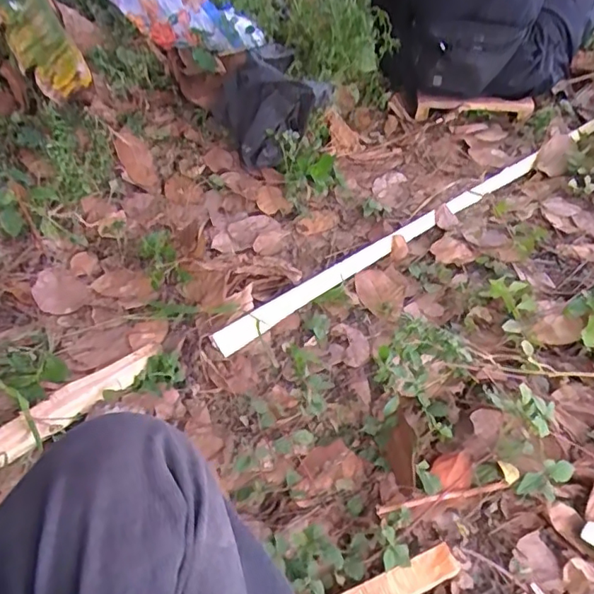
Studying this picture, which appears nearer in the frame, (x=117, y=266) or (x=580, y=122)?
(x=117, y=266)

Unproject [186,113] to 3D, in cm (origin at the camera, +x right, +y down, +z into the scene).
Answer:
(-28.5, -47.3, 140.3)

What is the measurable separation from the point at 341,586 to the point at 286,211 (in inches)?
30.88

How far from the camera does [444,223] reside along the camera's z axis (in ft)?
3.651

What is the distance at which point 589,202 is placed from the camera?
1145 mm

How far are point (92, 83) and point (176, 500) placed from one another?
40.35 inches

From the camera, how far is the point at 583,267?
1013 mm

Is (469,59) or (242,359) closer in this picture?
(242,359)

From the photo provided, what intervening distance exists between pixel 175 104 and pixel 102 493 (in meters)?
1.228

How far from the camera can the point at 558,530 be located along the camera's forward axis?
67.5cm

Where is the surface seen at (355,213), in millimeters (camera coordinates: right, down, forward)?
(126, -180, 1180)

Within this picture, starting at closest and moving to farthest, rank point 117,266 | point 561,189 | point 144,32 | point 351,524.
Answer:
point 351,524, point 117,266, point 561,189, point 144,32

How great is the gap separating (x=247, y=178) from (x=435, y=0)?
65.4 cm

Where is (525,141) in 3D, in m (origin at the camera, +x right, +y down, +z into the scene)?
(0.564, -0.385, 1.346)

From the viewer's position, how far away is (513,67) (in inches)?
52.43

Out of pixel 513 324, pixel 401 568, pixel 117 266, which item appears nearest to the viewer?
pixel 401 568

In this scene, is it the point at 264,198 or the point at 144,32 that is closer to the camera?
the point at 264,198

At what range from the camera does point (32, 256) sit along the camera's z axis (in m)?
1.015

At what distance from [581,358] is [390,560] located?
471 mm

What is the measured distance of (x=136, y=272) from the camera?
3.430ft

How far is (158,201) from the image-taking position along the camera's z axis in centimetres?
119.3

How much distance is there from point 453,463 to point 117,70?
1155mm

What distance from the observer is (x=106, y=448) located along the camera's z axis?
387 millimetres
